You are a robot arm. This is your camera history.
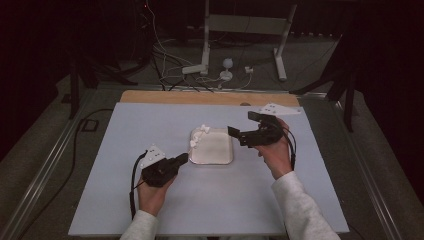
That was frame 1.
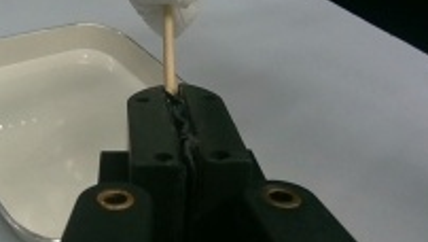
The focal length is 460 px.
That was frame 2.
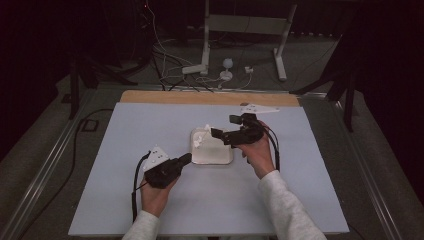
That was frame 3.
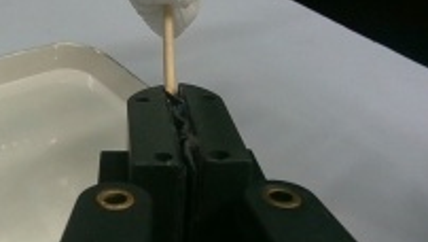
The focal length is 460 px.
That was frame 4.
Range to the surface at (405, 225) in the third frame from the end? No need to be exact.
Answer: 12 inches
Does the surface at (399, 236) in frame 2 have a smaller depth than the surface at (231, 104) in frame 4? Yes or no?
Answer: yes
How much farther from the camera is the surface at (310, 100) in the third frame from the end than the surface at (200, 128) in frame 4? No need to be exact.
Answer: 11 inches
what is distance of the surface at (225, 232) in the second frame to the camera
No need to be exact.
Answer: 3 inches
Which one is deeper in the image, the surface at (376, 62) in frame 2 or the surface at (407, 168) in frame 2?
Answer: the surface at (376, 62) in frame 2
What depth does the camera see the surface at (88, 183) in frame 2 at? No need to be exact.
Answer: 9 inches
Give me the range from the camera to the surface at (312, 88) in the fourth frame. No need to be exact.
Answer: 16 inches
